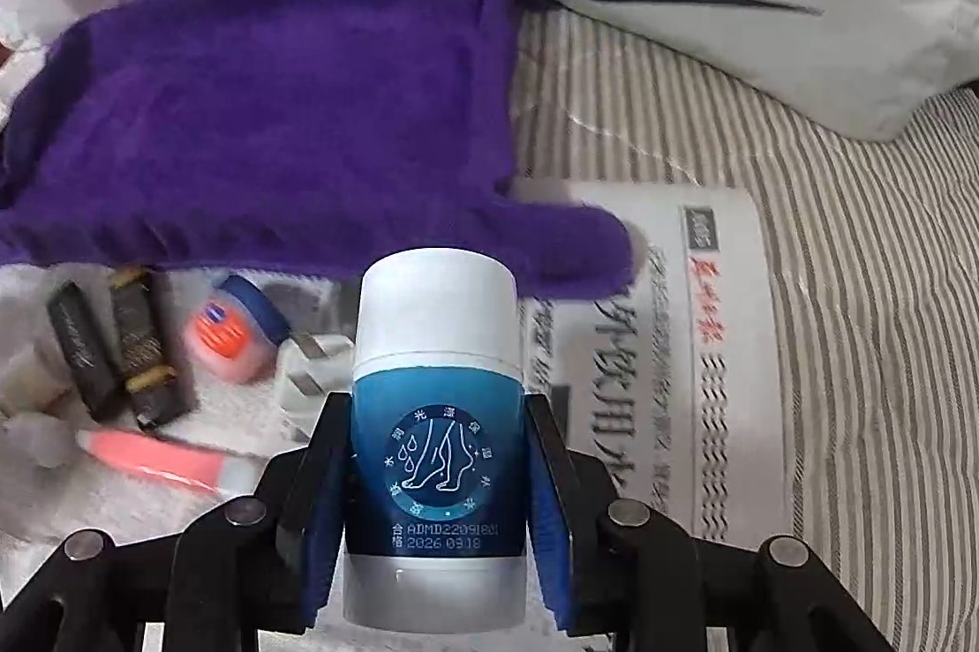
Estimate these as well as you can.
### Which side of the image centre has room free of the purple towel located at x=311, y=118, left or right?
right

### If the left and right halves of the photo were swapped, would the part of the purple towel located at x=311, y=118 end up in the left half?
no

